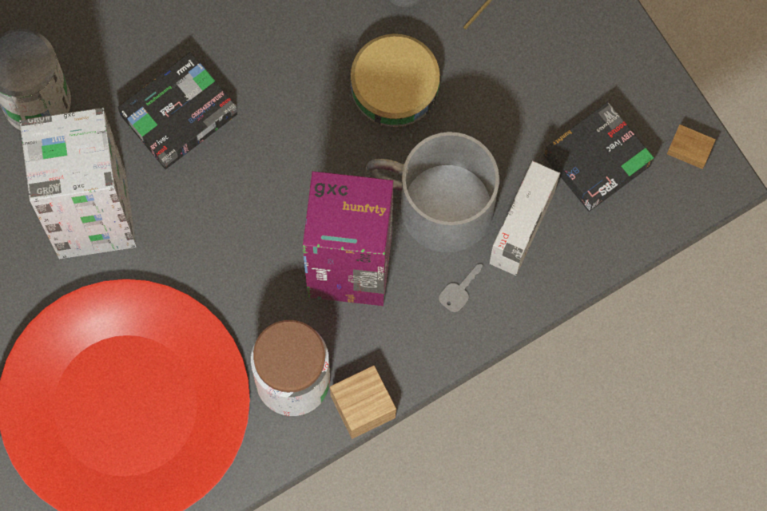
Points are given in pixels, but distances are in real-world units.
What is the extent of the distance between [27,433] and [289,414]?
24.3 centimetres

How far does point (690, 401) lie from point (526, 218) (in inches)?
35.62

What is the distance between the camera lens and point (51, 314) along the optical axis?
2.25 metres

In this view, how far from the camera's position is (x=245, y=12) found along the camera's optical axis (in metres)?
2.35

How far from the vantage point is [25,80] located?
7.221 feet

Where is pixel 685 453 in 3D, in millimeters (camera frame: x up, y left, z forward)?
(-250, -382, 3047)

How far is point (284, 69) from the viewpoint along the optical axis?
7.656 feet

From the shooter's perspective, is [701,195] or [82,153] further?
[701,195]

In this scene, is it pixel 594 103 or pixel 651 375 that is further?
pixel 651 375

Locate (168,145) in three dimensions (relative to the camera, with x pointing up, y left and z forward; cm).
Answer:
(10.4, 20.3, 228.3)

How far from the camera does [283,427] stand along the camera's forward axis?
7.370ft

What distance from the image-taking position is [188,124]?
7.508 ft

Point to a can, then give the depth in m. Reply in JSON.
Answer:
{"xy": [30, 77], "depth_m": 2.202}

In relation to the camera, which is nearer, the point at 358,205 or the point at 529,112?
the point at 358,205

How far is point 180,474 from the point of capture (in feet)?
7.30

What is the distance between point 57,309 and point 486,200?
0.42 m

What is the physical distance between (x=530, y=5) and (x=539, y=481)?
0.87m

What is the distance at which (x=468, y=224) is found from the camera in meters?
2.20
